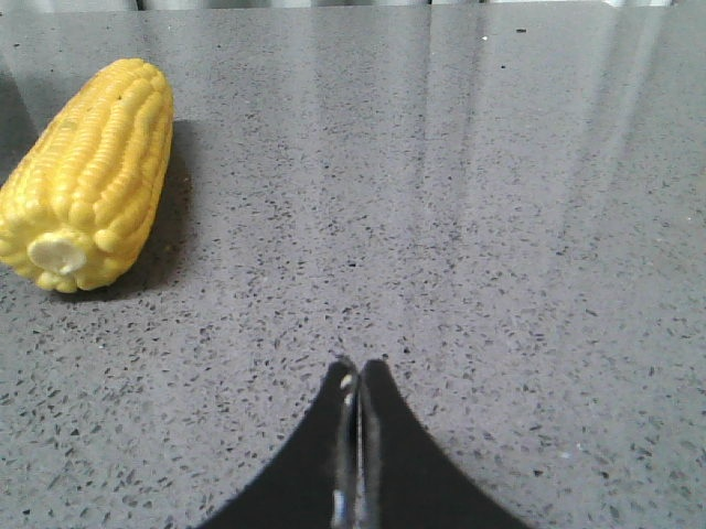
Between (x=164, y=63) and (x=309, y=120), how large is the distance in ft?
0.526

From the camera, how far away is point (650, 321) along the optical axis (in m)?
0.192

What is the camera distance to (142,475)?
0.478ft

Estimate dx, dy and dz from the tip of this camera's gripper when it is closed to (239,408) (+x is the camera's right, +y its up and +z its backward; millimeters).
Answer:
(-36, -15, -45)

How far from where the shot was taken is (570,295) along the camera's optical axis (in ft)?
0.666

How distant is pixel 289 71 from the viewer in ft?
1.325

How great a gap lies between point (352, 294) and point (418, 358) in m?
0.038

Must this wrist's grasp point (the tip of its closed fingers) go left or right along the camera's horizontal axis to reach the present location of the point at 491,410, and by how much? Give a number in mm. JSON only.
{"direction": "right", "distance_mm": 39}

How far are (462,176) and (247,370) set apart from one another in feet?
0.511

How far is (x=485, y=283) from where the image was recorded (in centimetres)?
20.8

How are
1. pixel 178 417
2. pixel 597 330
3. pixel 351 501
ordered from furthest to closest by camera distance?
pixel 597 330 → pixel 178 417 → pixel 351 501

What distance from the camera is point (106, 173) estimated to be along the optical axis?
0.190m

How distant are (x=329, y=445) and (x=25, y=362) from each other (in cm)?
14.1

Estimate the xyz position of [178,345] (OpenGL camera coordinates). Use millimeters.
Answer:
(-60, -31, -183)

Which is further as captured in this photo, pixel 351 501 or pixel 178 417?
pixel 178 417

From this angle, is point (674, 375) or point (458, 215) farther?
point (458, 215)

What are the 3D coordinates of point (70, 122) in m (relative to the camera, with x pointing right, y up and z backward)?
(-0.112, 0.051, -0.212)

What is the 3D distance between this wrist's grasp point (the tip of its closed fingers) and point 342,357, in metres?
0.061

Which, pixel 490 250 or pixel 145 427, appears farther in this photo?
pixel 490 250

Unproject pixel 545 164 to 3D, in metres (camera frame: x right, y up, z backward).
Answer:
(0.099, 0.046, -0.286)

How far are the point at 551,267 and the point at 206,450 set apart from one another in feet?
0.474

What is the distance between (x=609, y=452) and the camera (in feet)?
0.496

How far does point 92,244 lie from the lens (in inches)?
7.24

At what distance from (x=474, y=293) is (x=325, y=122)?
0.554ft

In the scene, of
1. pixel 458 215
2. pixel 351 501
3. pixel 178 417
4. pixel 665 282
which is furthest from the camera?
pixel 458 215

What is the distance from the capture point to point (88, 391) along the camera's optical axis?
0.167m

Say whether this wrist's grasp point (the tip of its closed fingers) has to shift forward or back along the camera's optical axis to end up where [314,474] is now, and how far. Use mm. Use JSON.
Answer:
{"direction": "back", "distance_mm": 43}
